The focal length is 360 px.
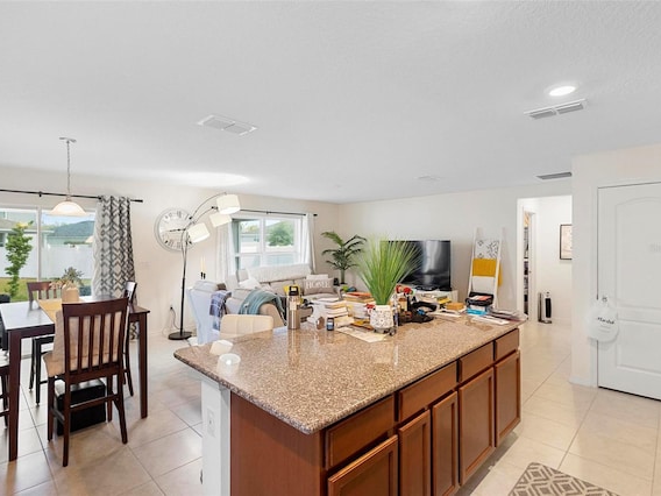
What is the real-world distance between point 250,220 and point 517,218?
184 inches

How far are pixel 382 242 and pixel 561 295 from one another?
584cm

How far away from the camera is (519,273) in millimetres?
5998

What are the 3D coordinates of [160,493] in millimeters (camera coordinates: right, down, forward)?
(-985, 1412, 2039)

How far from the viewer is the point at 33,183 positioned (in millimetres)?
4430

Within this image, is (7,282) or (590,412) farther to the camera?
(7,282)

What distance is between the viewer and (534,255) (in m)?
6.72

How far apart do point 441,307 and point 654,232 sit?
6.92ft

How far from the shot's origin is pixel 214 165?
426 centimetres

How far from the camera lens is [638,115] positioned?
269 centimetres

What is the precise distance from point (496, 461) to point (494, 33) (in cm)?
251

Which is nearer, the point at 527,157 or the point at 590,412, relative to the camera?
the point at 590,412

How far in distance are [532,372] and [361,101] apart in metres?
3.54

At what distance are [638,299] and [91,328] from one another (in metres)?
4.63

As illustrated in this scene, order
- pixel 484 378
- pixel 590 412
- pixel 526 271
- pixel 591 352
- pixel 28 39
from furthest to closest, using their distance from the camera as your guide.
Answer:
pixel 526 271 → pixel 591 352 → pixel 590 412 → pixel 484 378 → pixel 28 39

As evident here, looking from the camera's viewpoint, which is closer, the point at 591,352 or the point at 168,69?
the point at 168,69

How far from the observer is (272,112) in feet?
8.44

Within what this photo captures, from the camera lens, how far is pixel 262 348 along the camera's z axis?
6.36ft

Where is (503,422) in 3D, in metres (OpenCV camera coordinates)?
(1.15, 1.16, 2.43)

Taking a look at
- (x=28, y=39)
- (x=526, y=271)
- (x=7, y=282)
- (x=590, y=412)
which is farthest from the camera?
(x=526, y=271)

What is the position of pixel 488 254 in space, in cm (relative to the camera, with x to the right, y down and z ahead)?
(263, 11, 611)

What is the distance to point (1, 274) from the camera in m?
4.36

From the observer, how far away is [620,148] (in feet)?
11.5
